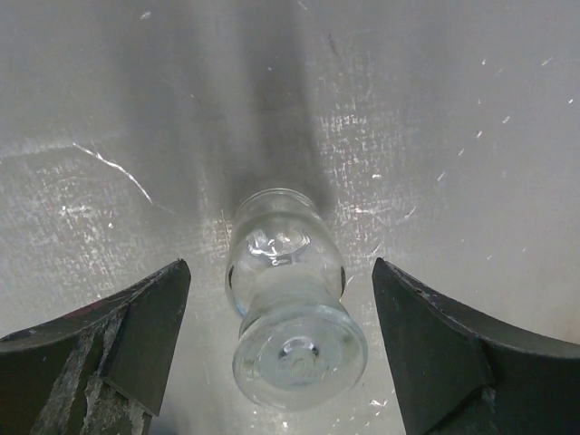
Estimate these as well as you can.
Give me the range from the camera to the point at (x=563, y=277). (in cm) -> The depth of the point at (x=563, y=277) is 21.6 centimetres.
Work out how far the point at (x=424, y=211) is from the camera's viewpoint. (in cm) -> The point at (x=424, y=211) lies at roughly 18.5 centimetres from the camera.
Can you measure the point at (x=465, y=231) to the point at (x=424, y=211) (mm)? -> Between the point at (x=465, y=231) and the point at (x=424, y=211), the distance is 29 millimetres.
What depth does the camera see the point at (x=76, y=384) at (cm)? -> The estimated depth of the point at (x=76, y=384) from the camera is 6.8 centimetres.
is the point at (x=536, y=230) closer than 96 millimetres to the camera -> No
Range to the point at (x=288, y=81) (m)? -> The point at (x=288, y=81) is at a depth of 0.151 metres.
